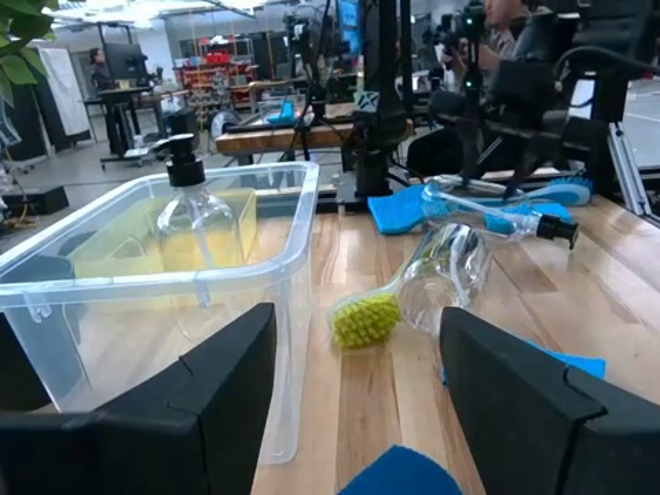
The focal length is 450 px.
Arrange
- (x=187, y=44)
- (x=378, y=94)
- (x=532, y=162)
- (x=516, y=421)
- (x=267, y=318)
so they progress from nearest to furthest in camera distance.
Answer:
1. (x=516, y=421)
2. (x=267, y=318)
3. (x=532, y=162)
4. (x=378, y=94)
5. (x=187, y=44)

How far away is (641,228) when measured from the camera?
58.2 cm

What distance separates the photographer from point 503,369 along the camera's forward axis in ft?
0.252

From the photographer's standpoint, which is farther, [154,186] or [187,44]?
[187,44]

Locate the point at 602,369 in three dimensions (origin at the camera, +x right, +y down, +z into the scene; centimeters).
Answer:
(19.3, 8.6, 31.2)

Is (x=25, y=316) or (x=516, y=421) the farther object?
(x=25, y=316)

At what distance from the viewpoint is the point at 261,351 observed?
3.37 inches

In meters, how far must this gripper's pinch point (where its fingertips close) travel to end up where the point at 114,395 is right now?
0.210

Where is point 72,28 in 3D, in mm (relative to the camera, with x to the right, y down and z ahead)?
(-2401, -2042, 4108)

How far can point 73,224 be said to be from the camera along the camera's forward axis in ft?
0.989

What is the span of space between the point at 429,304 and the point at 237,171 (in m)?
0.215

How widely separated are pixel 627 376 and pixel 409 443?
0.178m

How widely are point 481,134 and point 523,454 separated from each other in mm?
470

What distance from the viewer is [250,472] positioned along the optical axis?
0.083 meters

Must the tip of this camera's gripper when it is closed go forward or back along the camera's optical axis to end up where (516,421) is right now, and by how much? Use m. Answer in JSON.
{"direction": "back", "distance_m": 0.036}

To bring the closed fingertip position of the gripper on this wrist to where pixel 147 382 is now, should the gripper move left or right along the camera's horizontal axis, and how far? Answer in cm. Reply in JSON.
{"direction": "left", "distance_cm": 3.6}

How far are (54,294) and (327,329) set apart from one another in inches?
10.67

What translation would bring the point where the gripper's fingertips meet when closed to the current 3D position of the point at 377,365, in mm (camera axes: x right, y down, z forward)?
(31, 80, 270)

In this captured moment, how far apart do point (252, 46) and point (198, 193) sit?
4197 mm

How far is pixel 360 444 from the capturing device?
303 mm

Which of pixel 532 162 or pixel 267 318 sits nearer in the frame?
pixel 267 318

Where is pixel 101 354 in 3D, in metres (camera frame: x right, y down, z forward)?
(-0.127, 0.059, 0.243)

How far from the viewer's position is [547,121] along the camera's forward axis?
0.449 m

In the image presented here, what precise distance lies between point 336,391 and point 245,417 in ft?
0.961

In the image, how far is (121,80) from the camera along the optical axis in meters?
4.187

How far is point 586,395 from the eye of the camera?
0.212 feet

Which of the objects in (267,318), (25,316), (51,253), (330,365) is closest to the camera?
(267,318)
